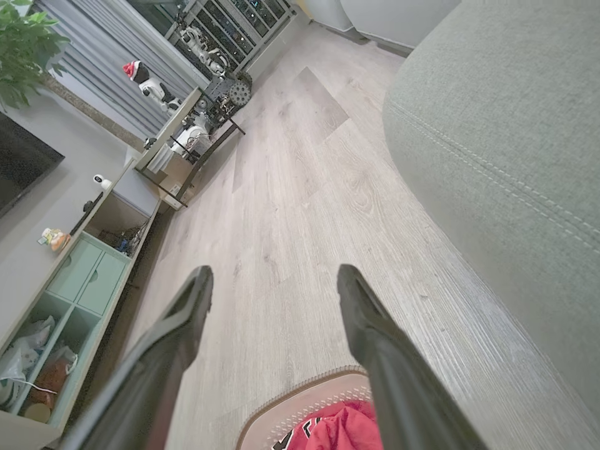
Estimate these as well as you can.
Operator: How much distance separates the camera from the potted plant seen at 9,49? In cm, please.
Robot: Close to 256.9cm.
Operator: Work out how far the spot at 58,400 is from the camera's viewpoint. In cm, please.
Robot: Approximately 128.0cm.
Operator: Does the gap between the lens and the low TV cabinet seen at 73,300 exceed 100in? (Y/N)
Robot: N
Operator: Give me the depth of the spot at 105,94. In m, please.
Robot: Looks like 3.353m.
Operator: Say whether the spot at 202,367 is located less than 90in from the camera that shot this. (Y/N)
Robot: Y
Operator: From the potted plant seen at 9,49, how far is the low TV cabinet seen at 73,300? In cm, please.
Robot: They're about 275.1cm apart.
